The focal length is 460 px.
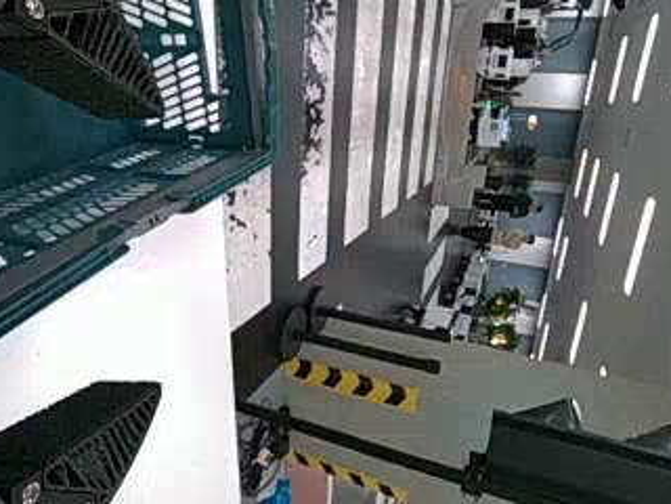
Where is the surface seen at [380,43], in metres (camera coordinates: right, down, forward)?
(0.331, -1.531, 3.313)

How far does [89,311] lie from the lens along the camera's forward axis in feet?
1.436

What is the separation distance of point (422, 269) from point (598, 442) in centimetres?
533.0

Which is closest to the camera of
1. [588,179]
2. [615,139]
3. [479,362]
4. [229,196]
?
[229,196]

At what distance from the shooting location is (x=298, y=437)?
285.6cm

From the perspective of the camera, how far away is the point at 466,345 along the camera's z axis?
120.49 inches

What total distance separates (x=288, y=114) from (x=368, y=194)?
59.15 inches

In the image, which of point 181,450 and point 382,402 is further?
point 382,402

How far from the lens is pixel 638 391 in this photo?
8.597 feet

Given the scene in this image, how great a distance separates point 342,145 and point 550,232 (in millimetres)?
12907

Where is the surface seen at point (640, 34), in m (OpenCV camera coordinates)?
(5.132, -3.657, 7.573)

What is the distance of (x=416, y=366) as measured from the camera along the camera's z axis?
239.9cm

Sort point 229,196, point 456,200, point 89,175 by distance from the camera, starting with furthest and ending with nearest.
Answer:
point 456,200
point 229,196
point 89,175

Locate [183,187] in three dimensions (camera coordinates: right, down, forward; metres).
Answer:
(-0.106, -0.045, 0.317)

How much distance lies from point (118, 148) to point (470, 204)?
647.8 cm

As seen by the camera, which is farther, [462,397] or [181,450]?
[462,397]

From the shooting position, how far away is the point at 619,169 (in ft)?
24.271

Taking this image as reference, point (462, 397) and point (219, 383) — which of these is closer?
point (219, 383)

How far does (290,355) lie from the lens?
271.8cm

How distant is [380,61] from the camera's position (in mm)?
3384

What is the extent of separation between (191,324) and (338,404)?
2246 millimetres

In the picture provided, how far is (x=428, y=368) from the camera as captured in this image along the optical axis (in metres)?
2.383

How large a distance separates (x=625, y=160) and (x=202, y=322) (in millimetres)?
8182
